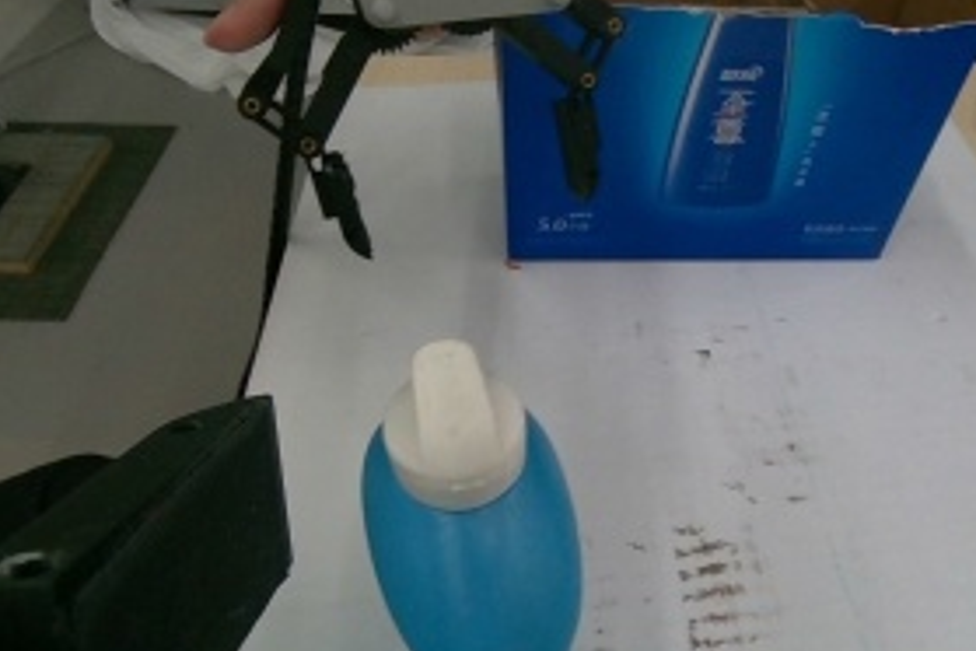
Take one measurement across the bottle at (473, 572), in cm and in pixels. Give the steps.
Actual span ≈ 5.1 cm
Endpoints: (382, 598), (580, 542)
Span in pixels = √((580 − 382)² + (598 − 542)²) = 206 px
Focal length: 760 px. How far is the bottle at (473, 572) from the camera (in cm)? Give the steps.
Distance = focal length × actual span ÷ span in pixels = 760 × 5.1 ÷ 206 = 18.8 cm
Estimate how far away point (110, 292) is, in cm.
138.0
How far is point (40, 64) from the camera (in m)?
1.843
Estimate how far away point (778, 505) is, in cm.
37.8
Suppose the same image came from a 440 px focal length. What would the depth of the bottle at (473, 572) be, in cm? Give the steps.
Distance = focal length × actual span ÷ span in pixels = 440 × 5.1 ÷ 206 = 10.9 cm
